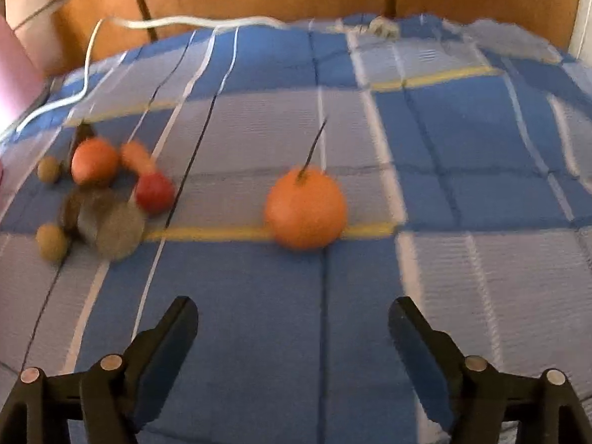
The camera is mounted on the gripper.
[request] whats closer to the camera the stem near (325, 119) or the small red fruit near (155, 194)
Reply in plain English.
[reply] The small red fruit is in front.
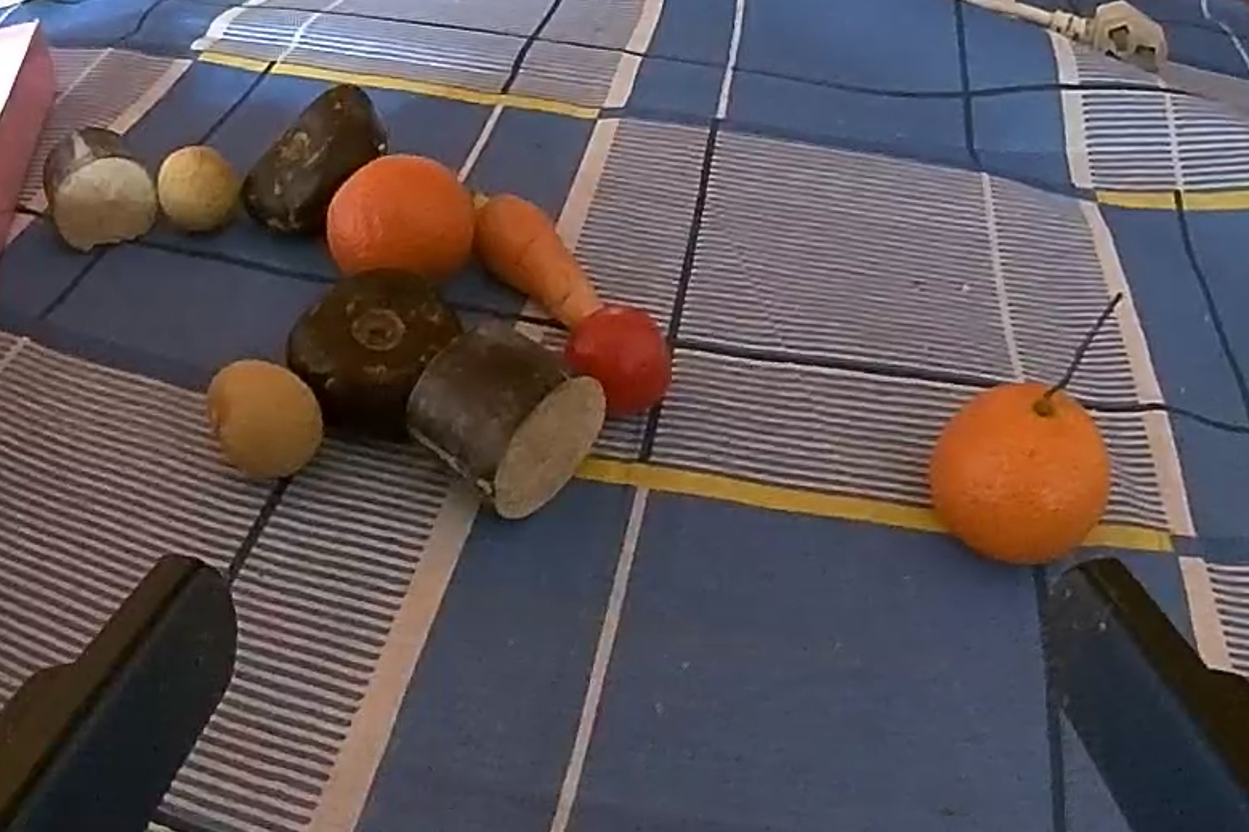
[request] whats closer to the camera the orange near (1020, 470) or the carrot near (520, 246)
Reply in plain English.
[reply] The orange is in front.
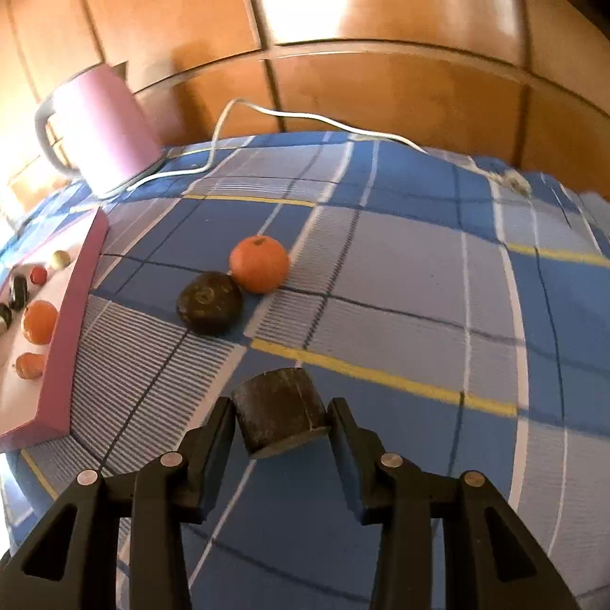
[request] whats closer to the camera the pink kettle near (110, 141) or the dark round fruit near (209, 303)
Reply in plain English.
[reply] The dark round fruit is in front.
